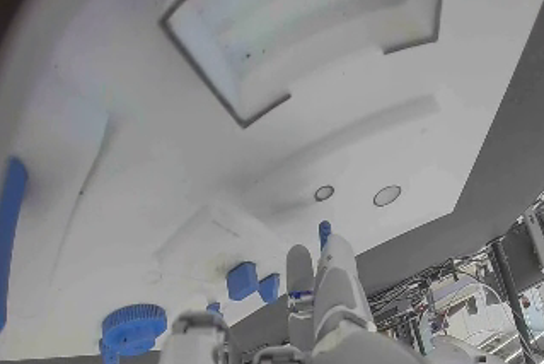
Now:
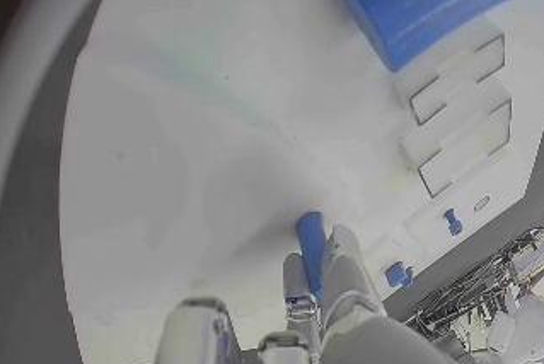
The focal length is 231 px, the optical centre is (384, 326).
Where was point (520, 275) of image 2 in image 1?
[438, 304]
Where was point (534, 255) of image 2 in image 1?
[454, 286]
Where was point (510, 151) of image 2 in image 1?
[445, 113]
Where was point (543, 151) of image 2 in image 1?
[492, 148]
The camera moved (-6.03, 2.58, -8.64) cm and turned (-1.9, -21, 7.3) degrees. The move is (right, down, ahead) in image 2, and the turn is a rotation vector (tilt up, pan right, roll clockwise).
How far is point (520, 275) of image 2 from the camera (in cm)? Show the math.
In image 1: (438, 304)
Lens distortion: too large to triangulate
Depth by eye ≈ 86.5 cm
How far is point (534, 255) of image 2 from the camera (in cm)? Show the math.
In image 1: (454, 286)
Lens distortion: too large to triangulate
Depth by eye ≈ 79.3 cm
